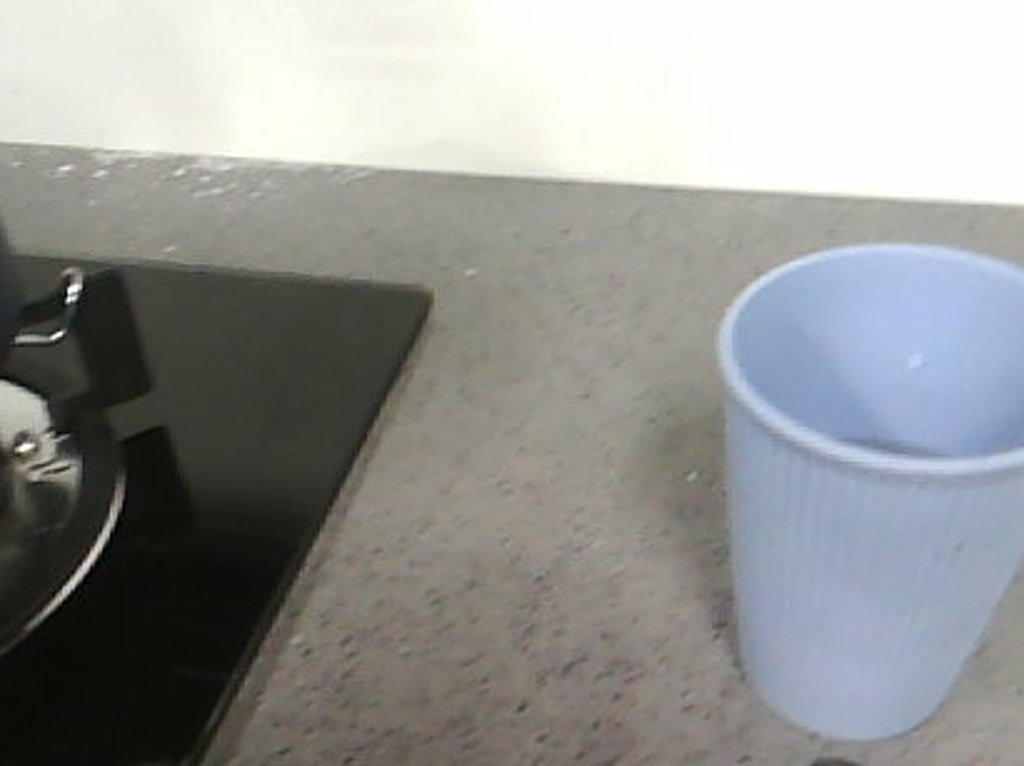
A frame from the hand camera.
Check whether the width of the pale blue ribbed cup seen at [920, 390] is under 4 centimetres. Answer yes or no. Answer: no
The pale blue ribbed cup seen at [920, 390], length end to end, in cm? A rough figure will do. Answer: A ruler laid along the pale blue ribbed cup seen at [920, 390] would read about 12 centimetres.
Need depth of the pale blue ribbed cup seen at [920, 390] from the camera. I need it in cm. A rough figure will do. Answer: The distance from the camera to the pale blue ribbed cup seen at [920, 390] is 30 centimetres.
